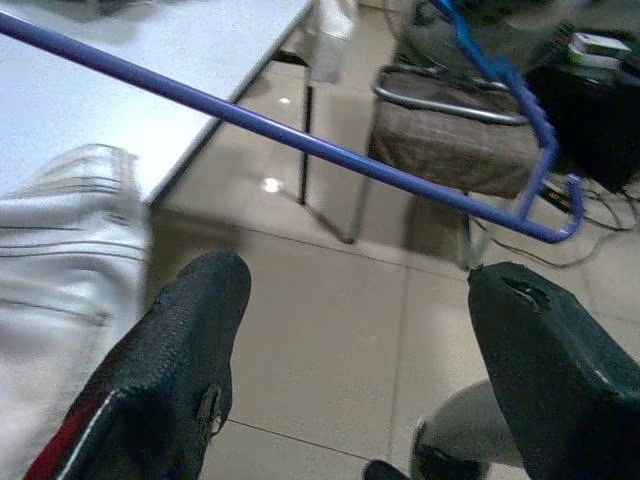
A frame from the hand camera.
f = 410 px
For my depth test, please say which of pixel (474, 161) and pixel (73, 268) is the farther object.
pixel (474, 161)
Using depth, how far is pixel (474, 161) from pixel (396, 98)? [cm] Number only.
23.7
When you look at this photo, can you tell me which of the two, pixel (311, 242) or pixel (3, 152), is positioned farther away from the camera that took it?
pixel (311, 242)
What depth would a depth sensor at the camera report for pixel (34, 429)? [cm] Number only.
17.1
